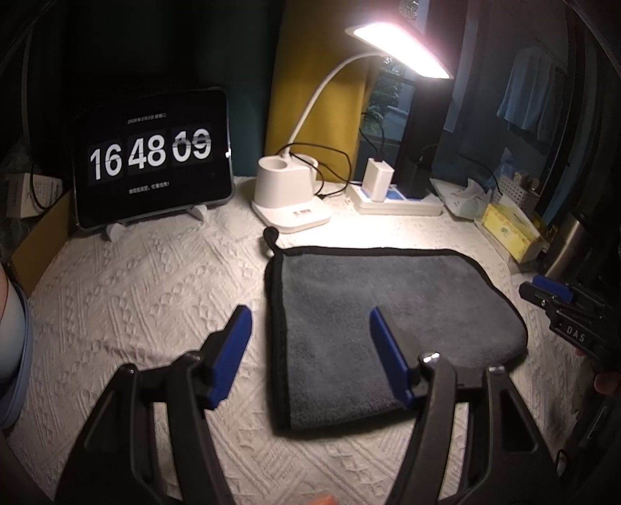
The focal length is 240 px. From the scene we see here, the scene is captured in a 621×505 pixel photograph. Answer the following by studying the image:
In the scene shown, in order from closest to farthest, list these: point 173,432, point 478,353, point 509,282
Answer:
point 173,432
point 478,353
point 509,282

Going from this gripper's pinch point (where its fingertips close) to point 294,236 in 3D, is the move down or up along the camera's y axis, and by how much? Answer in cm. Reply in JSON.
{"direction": "up", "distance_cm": 5.3}

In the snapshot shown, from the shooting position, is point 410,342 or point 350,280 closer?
point 410,342

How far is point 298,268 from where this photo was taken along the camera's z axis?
0.825 feet

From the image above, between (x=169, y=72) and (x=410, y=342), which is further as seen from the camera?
(x=169, y=72)

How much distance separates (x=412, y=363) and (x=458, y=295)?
0.757ft

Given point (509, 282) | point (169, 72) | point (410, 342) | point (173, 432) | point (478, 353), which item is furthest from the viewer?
point (509, 282)

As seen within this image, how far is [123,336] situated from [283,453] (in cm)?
16.9

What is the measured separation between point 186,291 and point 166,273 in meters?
0.038

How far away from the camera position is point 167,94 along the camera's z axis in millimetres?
245

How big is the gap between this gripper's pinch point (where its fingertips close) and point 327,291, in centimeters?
10.1

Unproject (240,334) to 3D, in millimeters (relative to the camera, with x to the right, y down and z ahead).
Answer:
(-30, 37, 98)

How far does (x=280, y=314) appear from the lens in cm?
19.1

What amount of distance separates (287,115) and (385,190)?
19.2 cm

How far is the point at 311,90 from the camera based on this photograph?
0.287 m

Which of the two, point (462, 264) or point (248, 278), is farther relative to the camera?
point (462, 264)

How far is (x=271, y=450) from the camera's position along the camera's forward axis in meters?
0.121

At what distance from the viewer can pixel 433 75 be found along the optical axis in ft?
0.611

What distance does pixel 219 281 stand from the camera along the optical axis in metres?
0.230

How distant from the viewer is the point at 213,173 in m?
0.308

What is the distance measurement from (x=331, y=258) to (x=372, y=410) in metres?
0.172

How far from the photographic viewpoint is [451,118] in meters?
1.733

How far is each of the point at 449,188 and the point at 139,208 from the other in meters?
0.576

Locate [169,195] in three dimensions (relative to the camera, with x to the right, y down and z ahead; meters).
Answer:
(-0.193, -0.076, 0.283)

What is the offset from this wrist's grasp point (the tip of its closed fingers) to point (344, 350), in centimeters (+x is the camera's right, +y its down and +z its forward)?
(2.9, 4.6, 5.1)

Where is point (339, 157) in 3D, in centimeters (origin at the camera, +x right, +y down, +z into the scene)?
(5.1, -15.6, 37.8)

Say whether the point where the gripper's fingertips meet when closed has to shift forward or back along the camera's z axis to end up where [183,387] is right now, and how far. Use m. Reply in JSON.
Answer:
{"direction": "back", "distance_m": 0.073}
